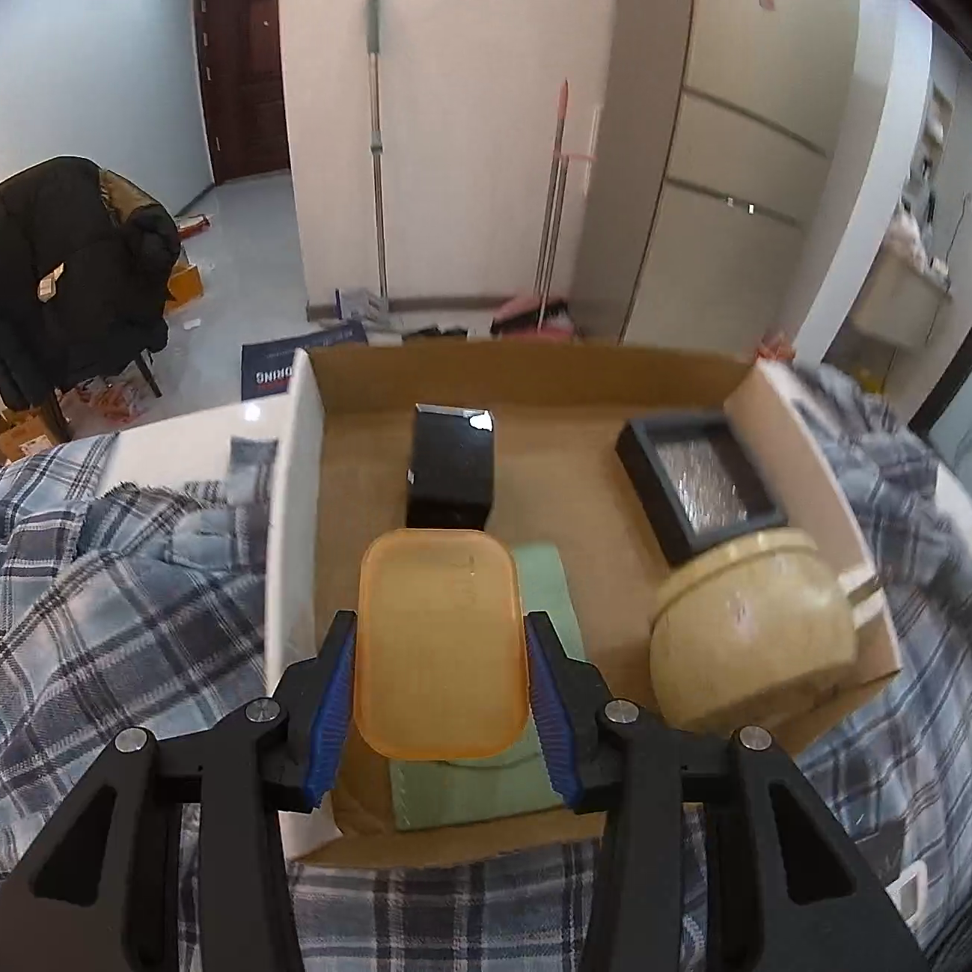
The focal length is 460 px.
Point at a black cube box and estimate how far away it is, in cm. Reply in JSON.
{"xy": [452, 468], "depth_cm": 16.1}
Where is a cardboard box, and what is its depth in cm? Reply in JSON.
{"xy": [301, 479], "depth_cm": 15.8}
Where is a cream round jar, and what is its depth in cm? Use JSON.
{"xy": [753, 636], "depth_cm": 9.7}
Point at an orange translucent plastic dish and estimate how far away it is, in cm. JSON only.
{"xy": [441, 643], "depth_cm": 10.4}
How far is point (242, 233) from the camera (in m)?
2.10
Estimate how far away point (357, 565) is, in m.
0.17
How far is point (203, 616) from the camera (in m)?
0.15
